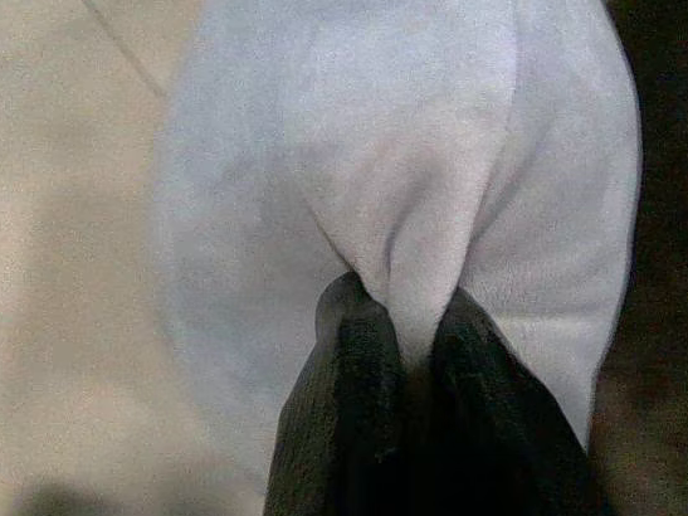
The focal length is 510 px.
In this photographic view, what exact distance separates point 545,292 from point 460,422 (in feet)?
0.160

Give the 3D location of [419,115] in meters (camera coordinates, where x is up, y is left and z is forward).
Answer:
(0.025, -0.013, 0.087)

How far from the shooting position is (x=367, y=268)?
8.1 cm

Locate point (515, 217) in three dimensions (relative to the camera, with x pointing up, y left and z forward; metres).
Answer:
(0.008, -0.033, 0.098)

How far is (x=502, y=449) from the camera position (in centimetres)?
5.9

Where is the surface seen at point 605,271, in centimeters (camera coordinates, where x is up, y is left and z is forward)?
(-0.3, -5.7, 11.0)

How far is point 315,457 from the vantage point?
5.9cm

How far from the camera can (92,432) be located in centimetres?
41.3

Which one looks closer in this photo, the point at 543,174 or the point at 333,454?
the point at 333,454

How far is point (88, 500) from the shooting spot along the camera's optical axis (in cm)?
39.7

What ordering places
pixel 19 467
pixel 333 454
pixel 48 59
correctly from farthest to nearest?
pixel 48 59 > pixel 19 467 > pixel 333 454

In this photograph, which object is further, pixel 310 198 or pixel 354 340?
pixel 310 198

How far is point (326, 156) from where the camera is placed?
0.092 metres

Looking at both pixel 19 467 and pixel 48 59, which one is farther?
pixel 48 59

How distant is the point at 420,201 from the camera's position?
0.262ft

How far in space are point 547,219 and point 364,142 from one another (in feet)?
0.136

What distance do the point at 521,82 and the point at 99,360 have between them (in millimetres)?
428

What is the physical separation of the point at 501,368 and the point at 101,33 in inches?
23.83

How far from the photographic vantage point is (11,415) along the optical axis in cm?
41.7

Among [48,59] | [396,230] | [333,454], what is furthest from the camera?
[48,59]

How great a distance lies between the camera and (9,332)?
0.440 m

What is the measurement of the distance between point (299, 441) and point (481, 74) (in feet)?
0.227
